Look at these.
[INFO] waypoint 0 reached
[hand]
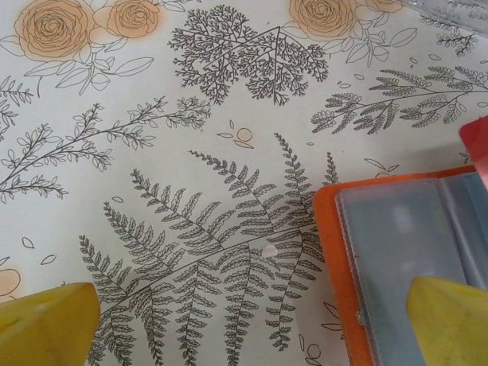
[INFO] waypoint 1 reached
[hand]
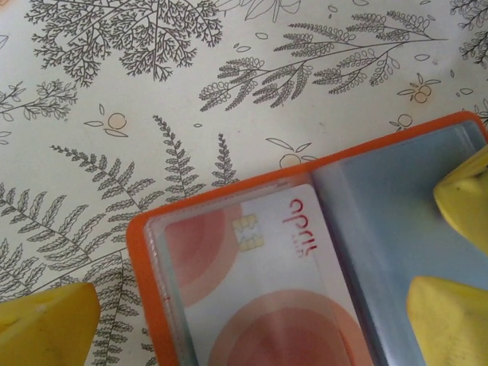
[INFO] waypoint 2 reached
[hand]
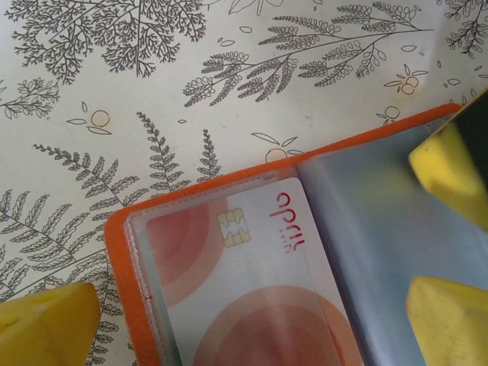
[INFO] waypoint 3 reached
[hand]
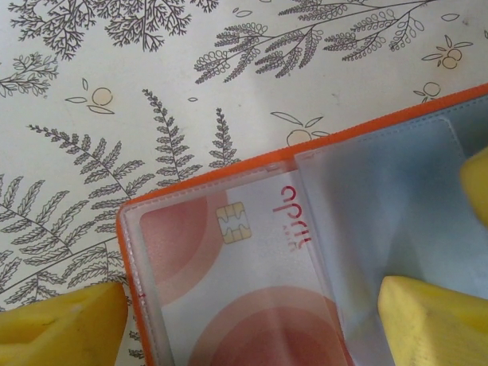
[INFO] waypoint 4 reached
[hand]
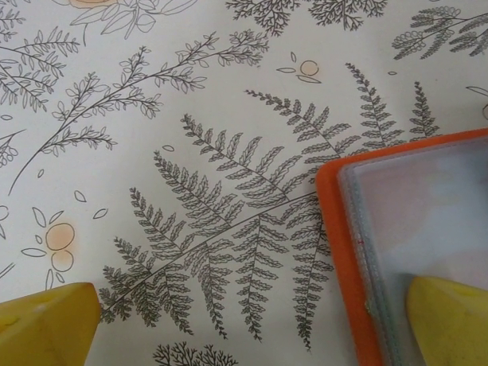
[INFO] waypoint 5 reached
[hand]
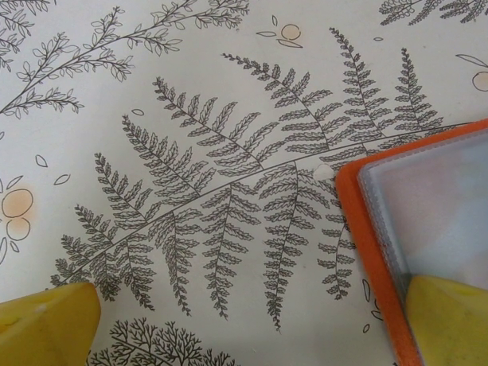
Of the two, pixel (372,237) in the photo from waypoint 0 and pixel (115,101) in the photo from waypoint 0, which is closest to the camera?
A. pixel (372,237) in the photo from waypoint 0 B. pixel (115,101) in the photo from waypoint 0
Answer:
A
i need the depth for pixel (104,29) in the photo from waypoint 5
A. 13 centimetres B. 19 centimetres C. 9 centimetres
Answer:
A
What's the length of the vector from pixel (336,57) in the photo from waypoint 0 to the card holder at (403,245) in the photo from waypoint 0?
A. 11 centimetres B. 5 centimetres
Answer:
A
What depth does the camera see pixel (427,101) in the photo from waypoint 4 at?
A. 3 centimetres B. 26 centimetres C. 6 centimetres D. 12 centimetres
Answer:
D
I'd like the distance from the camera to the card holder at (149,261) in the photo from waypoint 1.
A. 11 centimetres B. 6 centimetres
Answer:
A
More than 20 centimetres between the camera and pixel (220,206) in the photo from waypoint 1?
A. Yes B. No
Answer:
B
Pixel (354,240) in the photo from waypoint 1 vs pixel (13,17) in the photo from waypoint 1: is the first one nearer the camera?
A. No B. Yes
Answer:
B
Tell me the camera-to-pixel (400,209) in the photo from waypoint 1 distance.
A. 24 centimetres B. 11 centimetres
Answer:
B
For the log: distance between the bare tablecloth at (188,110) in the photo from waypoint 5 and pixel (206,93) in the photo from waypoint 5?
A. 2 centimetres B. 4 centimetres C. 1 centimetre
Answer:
C
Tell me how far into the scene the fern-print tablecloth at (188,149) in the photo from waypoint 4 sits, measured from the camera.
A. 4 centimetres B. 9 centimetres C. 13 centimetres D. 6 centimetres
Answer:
C
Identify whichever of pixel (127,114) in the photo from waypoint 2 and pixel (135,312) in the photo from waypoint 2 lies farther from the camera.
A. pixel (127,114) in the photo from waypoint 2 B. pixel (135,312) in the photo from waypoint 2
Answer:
A
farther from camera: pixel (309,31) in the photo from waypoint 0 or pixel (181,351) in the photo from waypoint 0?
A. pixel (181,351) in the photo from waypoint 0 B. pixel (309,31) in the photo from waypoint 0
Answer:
B
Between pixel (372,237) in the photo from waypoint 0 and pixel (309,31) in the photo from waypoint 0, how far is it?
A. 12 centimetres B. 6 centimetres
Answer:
A
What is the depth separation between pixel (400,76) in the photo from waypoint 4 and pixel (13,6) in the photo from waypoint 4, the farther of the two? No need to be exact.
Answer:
3 centimetres
